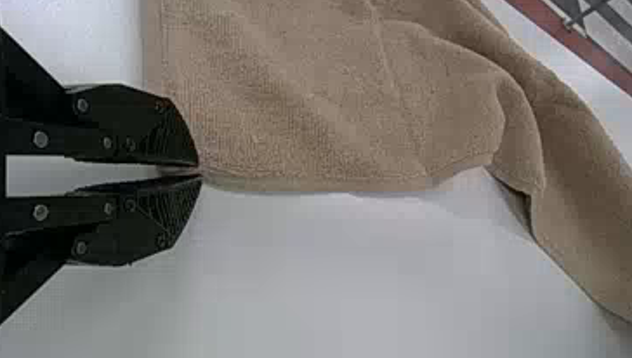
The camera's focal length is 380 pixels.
### From the camera, how far is the towel at (299, 98)? (in centimeters) No need to be exact. Answer in JSON.
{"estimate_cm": 23}

### Range to the spot at pixel (207, 65)? (in centimeters) No need to be exact. Answer in JSON.
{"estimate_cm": 22}

### distance from camera to the spot at pixel (559, 240)? (in centimeters) No need to be exact. Answer in JSON.
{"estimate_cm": 33}

### Could you check which is nearer to the camera, the spot at pixel (520, 313) or the spot at pixel (179, 28)? Answer in JSON.
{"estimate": "spot at pixel (179, 28)"}

### Tell me the distance from the camera to the spot at pixel (226, 232). (in centimeters) No need to be exact. Answer in JSON.
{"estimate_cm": 19}

### Hey, which is nearer the camera, the spot at pixel (495, 226) or the spot at pixel (311, 77)? Answer in JSON.
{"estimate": "spot at pixel (311, 77)"}

### What distance separates the spot at pixel (520, 313) from the towel at (299, 98)? (in centimeters) No need to be exact. Answer in JSON.
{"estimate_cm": 23}

